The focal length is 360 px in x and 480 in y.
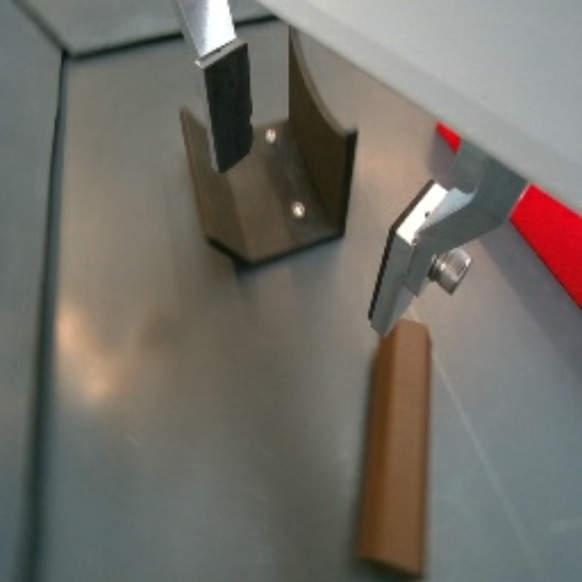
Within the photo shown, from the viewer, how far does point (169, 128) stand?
0.348 m

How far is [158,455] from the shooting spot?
20.7cm

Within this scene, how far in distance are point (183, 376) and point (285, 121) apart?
0.682 ft

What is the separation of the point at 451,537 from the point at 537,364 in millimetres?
108

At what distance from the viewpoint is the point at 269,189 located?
11.68 inches

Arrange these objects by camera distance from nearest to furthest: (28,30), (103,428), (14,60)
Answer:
(103,428) < (14,60) < (28,30)

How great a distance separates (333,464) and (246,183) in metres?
0.184

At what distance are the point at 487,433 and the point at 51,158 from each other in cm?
38.4

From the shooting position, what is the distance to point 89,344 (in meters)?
0.242

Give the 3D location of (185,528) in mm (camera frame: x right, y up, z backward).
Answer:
(-53, -96, -190)

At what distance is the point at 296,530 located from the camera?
0.619 feet

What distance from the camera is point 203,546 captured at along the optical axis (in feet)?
0.610

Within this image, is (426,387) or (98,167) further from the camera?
(98,167)

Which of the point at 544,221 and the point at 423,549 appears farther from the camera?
the point at 544,221

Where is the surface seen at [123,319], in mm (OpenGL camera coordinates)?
(-114, -15, -250)

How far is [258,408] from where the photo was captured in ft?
0.721

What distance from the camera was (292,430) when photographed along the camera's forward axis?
21.3 centimetres

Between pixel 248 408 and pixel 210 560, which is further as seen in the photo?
pixel 248 408

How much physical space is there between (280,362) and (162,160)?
19.2cm

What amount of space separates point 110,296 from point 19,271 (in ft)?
0.199

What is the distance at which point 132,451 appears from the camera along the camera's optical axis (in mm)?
209

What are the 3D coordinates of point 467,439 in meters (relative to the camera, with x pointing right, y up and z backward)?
(0.108, -0.066, -0.209)

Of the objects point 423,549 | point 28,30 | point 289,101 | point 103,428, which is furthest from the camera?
point 28,30
